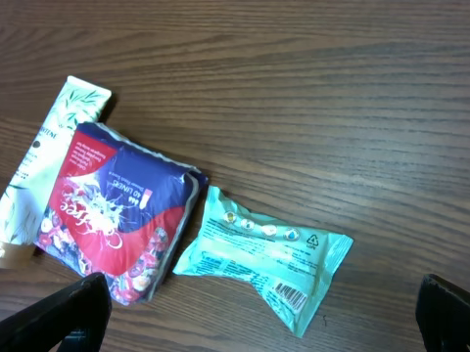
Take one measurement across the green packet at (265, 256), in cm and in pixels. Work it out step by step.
Physical size ≈ 11.4 cm
Edge pixels: (201, 224), (327, 288)
Size in pixels = sqrt((327 - 201)^2 + (288 - 224)^2) = 141 px
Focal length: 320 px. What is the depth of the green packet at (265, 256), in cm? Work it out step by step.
Distance = focal length * physical size / size in pixels = 320 * 11.4 / 141 = 25.9 cm
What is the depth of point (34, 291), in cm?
35.5
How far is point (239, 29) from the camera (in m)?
0.316
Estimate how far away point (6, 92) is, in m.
0.404
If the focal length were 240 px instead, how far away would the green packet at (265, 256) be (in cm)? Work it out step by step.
Distance = focal length * physical size / size in pixels = 240 * 11.4 / 141 = 19.4 cm
